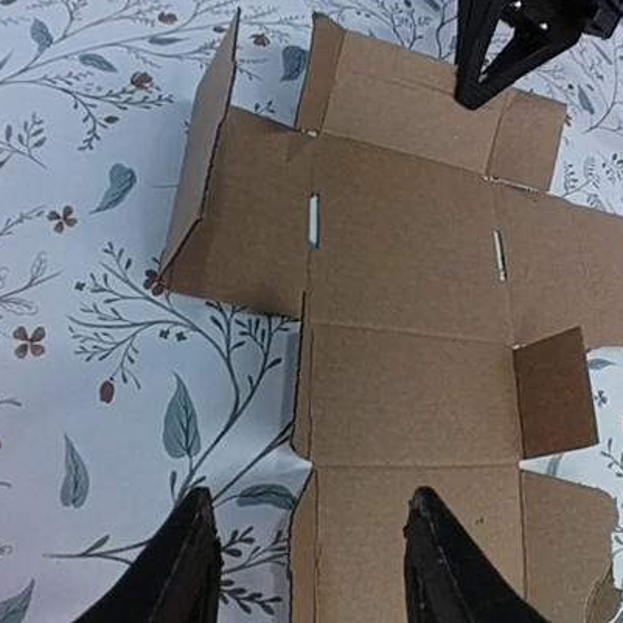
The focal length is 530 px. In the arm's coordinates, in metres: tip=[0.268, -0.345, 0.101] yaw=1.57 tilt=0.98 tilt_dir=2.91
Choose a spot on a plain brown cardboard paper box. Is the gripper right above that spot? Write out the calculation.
Plain brown cardboard paper box: at (451, 289)
Spot straight below the gripper: (225, 512)
Error right in the picture ≈ 0.105 m
Error up in the picture ≈ 0.104 m
Picture right, in the arm's axes = (cos(yaw), sin(yaw)) = (cos(1.57), sin(1.57)) = (0.001, 1.000)
Picture up, in the arm's axes = (-sin(yaw), cos(yaw)) = (-1.000, 0.001)
Move = error right * picture right + error up * picture up = 0.105 * (0.001, 1.000) + 0.104 * (-1.000, 0.001) = (-0.104, 0.105) m
Goal = tip + move = (0.268, -0.345) + (-0.104, 0.105) = (0.164, -0.240) m
Length of the move = sqrt((-0.104)^2 + 0.105^2) = 0.148 m
Lined up (within 0.02 m)? 0.148 >= 0.02, so no
